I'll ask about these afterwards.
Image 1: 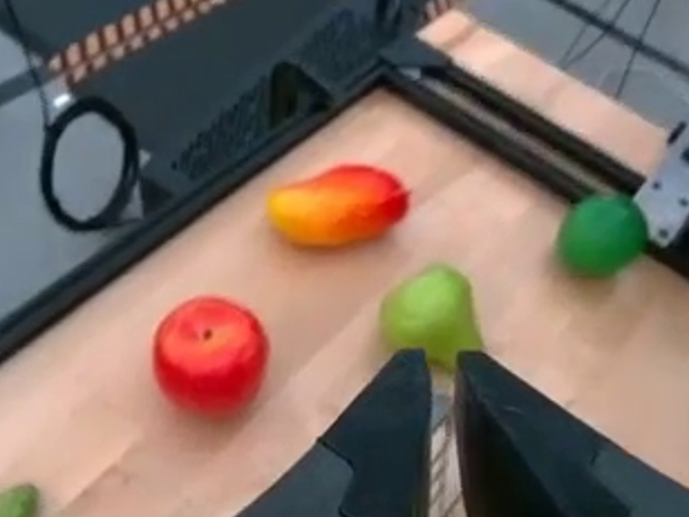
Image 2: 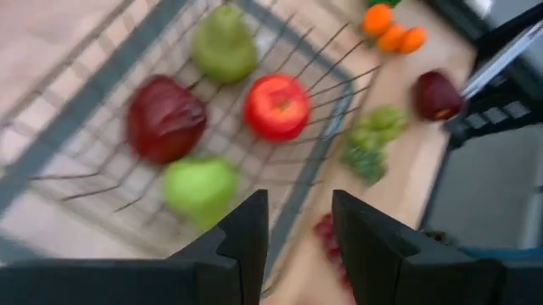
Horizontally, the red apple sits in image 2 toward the right.
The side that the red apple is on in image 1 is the left.
